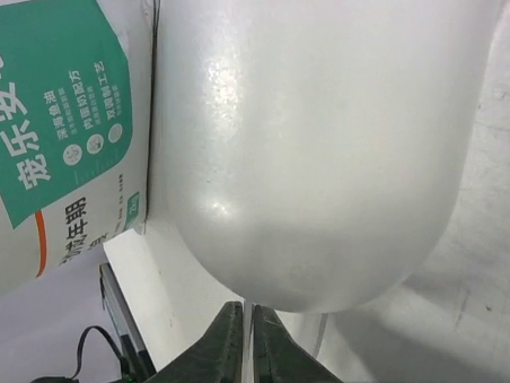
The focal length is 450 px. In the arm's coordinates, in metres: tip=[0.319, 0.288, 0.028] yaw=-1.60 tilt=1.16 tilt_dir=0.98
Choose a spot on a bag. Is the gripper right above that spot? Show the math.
Bag: pixel (26, 83)
Where the gripper would land: (308, 301)
Error right in the picture ≈ -0.145 m
Error up in the picture ≈ 0.075 m
Picture right, in the arm's axes = (cos(yaw), sin(yaw)) = (cos(-1.60), sin(-1.60)) = (-0.029, -1.000)
Picture up, in the arm's axes = (-sin(yaw), cos(yaw)) = (1.000, -0.029)
Move = error right × picture right + error up × picture up = -0.145 × (-0.029, -1.000) + 0.075 × (1.000, -0.029) = (0.079, 0.143) m
Target = tip + move = (0.319, 0.288) + (0.079, 0.143) = (0.398, 0.431) m
Length of the move = √(0.079² + 0.143²) = 0.163 m
Lined up (within 0.02 m)? 0.163 ≥ 0.02, so no
